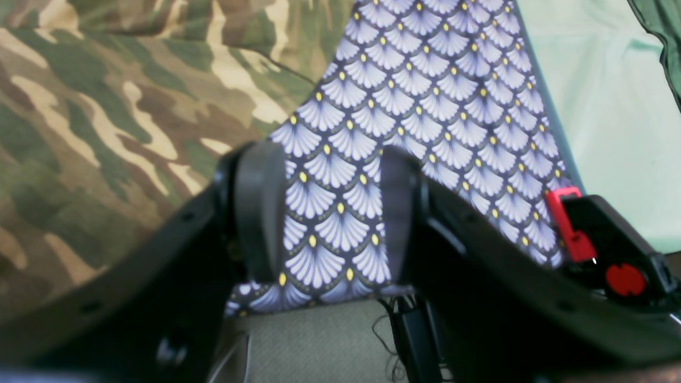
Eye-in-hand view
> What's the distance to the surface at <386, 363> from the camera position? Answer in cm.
90.5cm
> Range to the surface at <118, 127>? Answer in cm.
17.4cm
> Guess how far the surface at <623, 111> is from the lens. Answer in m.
0.339m
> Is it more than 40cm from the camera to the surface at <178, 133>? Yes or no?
no
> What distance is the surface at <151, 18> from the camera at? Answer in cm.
19.8cm
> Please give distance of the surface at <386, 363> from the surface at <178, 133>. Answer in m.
0.903m
